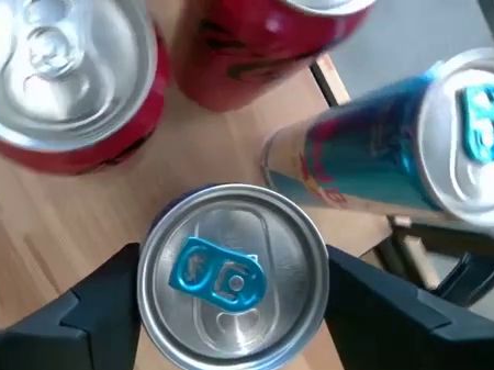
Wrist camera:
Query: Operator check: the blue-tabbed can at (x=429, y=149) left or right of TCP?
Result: Right.
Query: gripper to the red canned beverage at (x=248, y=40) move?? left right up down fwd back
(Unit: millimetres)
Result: Right 5 mm, up 64 mm, forward 38 mm.
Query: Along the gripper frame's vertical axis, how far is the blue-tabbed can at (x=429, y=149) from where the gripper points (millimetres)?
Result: Up 33 mm.
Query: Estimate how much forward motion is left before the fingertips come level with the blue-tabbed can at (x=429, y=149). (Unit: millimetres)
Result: 6 mm.
